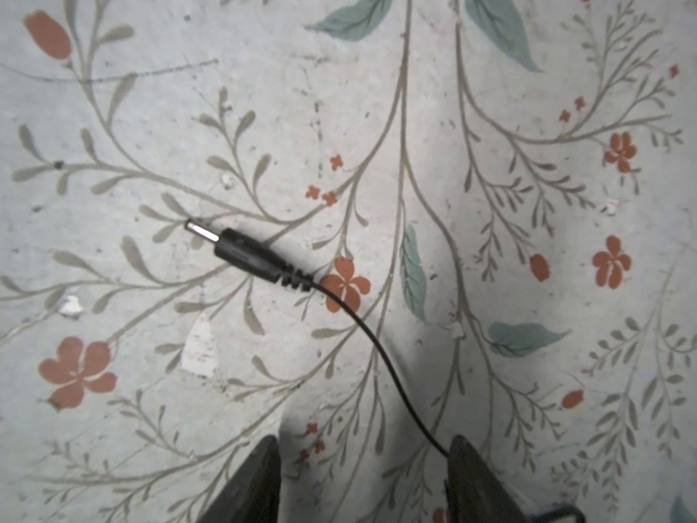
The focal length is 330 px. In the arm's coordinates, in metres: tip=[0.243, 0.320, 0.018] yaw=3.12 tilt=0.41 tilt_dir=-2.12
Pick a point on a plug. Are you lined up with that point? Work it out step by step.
Plug: pixel (248, 256)
Going straight down, the gripper lands at: (353, 429)
Error right in the picture ≈ -0.030 m
Error up in the picture ≈ 0.053 m
Picture right, in the arm's axes = (cos(yaw), sin(yaw)) = (cos(3.12), sin(3.12)) = (-1.000, 0.022)
Picture up, in the arm's axes = (-sin(yaw), cos(yaw)) = (-0.022, -1.000)
Move = error right × picture right + error up × picture up = -0.030 × (-1.000, 0.022) + 0.053 × (-0.022, -1.000) = (0.029, -0.054) m
Goal = tip + move = (0.243, 0.320) + (0.029, -0.054) = (0.272, 0.266) m
Distance to move = √(0.029² + (-0.054)²) = 0.061 m
Lined up (within 0.02 m)? 0.061 ≥ 0.02, so no
